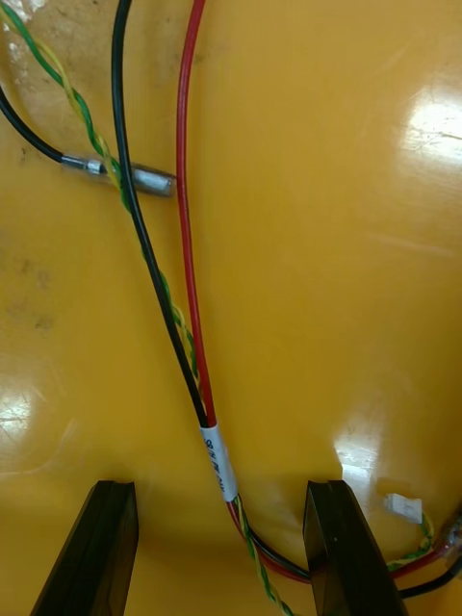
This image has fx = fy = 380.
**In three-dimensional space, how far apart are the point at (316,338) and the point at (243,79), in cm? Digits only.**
5.6

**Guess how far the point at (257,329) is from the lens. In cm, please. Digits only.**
8.7

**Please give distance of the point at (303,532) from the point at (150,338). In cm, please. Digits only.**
6.9

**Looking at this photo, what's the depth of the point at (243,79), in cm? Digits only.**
7.2

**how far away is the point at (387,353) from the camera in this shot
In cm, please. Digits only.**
9.0

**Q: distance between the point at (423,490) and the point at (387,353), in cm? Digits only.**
4.4

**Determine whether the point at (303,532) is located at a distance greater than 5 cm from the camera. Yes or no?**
Yes.

